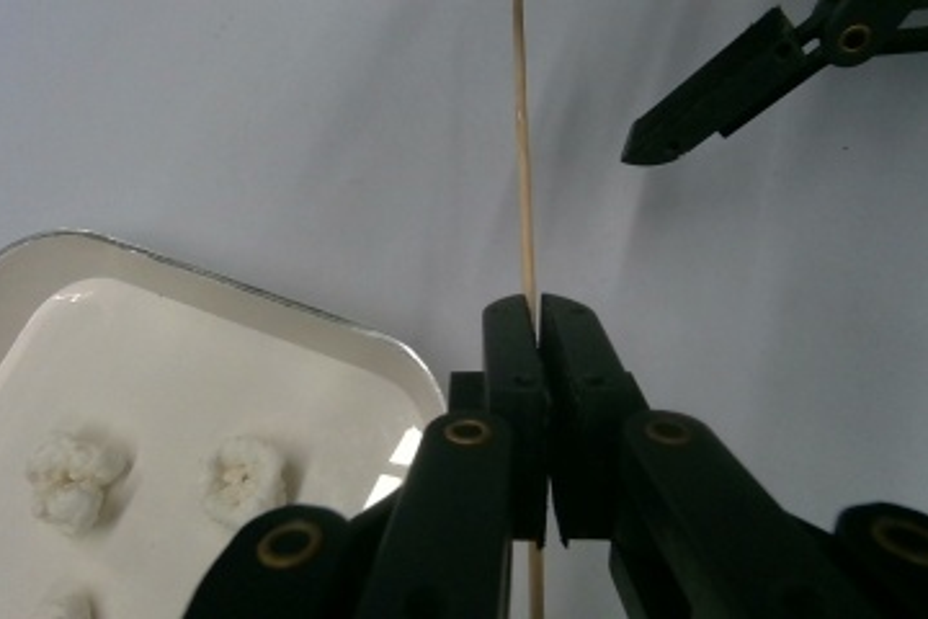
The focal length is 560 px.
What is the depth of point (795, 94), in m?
0.174
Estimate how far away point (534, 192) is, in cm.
17.2
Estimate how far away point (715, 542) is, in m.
0.050
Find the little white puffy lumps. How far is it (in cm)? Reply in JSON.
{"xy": [76, 470], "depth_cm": 14.4}
